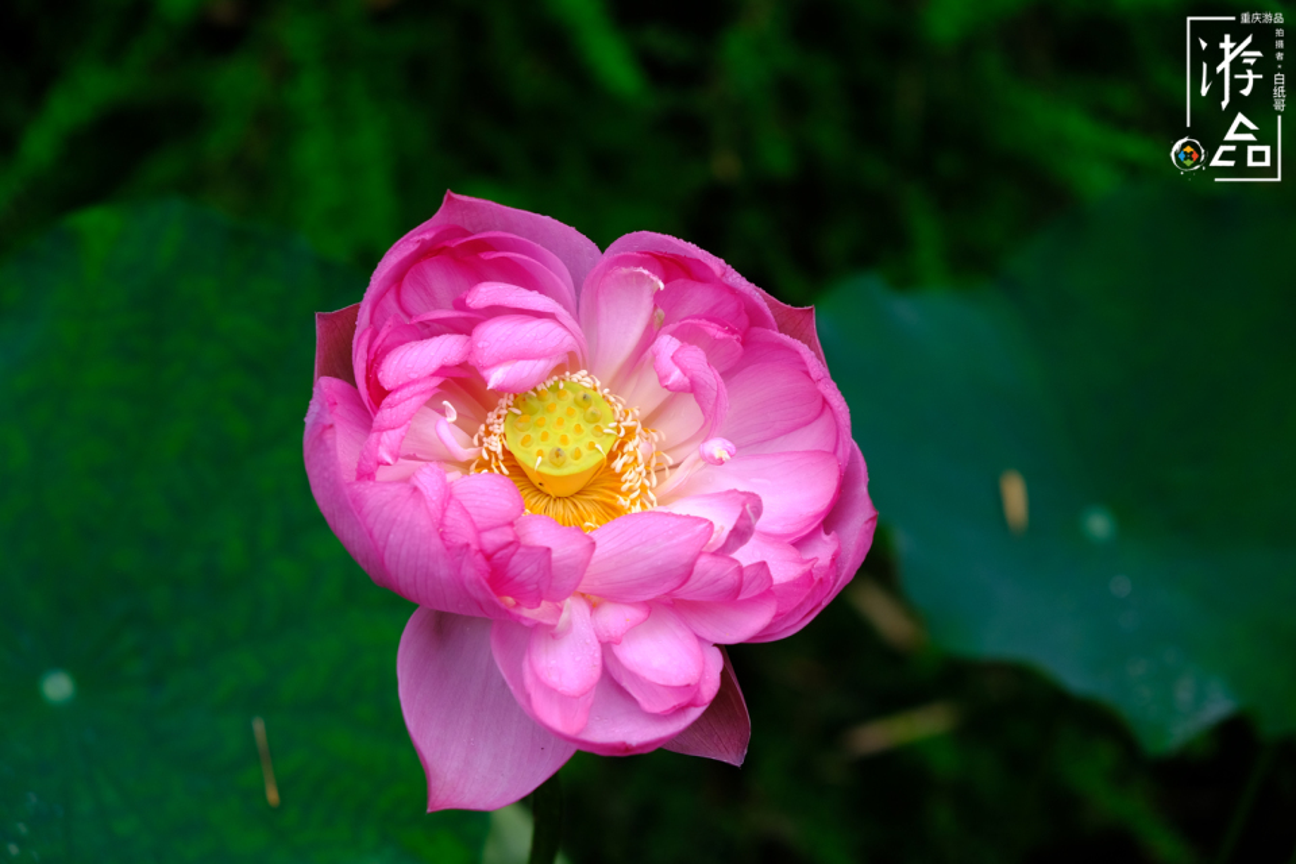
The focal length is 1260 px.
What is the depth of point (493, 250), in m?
0.34
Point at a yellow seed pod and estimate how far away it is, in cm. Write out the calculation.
Location: (566, 432)
Endpoints: (555, 496), (560, 382)
Apparent size = √((560 − 555)² + (496 − 382)²) = 114 px
True size ≈ 3.3 cm
Depth = focal length × true size ÷ apparent size = 1260 × 3.3 ÷ 114 = 36.5 cm
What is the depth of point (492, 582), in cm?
30.3
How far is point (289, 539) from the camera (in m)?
0.42
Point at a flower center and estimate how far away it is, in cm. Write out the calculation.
Location: (573, 451)
Endpoints: (486, 417), (656, 483)
Apparent size = √((656 − 486)² + (483 − 417)²) = 182 px
True size ≈ 5.4 cm
Depth = focal length × true size ÷ apparent size = 1260 × 5.4 ÷ 182 = 37.4 cm
